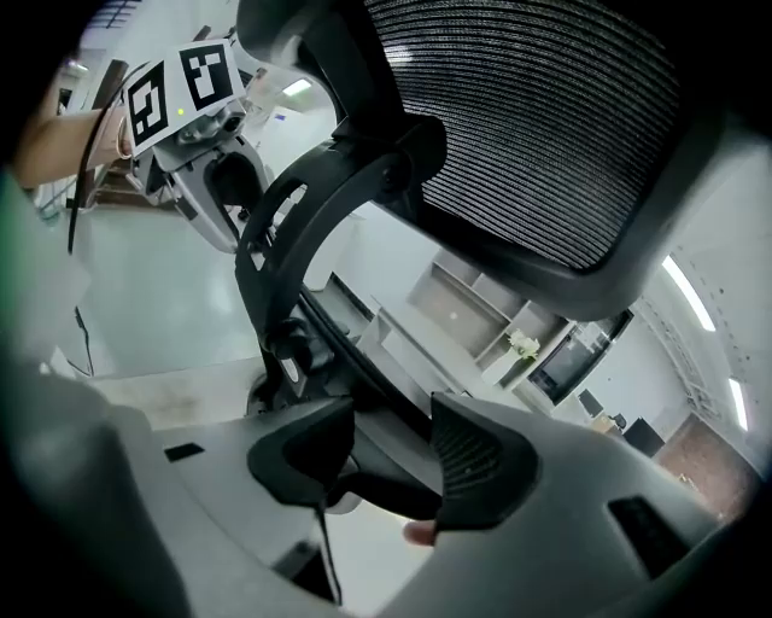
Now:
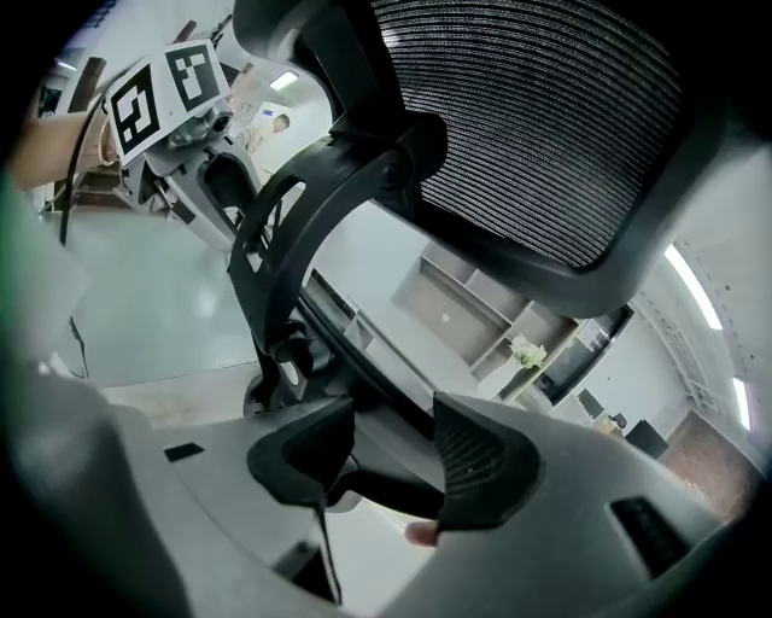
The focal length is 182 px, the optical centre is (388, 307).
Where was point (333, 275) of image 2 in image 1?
[350, 277]
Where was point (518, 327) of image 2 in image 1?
[516, 324]
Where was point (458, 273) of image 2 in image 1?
[466, 277]
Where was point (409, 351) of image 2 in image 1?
[424, 342]
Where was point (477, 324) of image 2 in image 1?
[481, 321]
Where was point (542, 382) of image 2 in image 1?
[544, 382]
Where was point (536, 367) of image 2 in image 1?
[531, 358]
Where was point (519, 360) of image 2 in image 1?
[517, 351]
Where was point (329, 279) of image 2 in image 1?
[346, 280]
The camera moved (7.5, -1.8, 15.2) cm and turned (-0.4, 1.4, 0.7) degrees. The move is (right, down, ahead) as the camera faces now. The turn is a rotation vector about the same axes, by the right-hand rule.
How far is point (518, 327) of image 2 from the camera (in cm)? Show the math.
Same point in image 1: (516, 324)
Lens distortion: too large to triangulate
Estimated depth ≈ 79.3 cm
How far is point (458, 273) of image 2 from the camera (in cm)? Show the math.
Same point in image 1: (466, 277)
Lens distortion: small
With the camera's turn undone = (466, 277) rotated by (0.4, -1.4, -0.7) degrees = (461, 275)
Shift in x = 461 - 458 = 3 px, too small to triangulate
Estimated depth ≈ 97.5 cm
